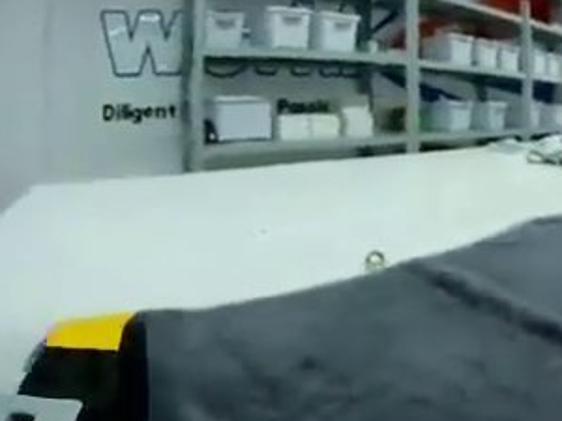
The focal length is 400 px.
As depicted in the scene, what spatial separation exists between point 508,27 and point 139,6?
3331 mm

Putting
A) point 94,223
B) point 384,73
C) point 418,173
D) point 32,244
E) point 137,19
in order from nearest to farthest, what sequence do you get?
point 32,244
point 94,223
point 418,173
point 137,19
point 384,73

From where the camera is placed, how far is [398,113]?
3181mm

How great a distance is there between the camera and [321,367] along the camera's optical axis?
26.2cm

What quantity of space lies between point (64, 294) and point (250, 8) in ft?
8.82

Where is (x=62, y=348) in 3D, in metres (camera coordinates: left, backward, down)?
(0.061, -0.093, 0.039)

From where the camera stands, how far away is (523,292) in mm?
322

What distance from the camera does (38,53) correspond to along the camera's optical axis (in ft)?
6.74

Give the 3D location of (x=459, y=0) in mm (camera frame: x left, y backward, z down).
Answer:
(-1370, -2585, -1648)

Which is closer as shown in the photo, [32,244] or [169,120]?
[32,244]

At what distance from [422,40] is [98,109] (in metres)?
2.63

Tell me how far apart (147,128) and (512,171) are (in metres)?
2.29

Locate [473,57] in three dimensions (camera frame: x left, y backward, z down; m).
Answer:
(-1.557, -2.813, -1.251)

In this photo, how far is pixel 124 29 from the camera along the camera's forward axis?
7.701ft

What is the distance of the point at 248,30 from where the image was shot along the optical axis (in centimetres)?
233.1

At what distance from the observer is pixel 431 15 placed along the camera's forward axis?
302.5cm

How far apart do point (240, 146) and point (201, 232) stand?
1791 mm

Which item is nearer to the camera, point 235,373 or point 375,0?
point 235,373

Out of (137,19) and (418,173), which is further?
(137,19)

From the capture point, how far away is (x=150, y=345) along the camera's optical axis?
0.30 metres

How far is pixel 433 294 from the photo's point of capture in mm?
353

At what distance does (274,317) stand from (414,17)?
2.66 metres

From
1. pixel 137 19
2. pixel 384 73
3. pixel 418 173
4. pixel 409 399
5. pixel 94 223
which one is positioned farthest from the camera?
pixel 384 73
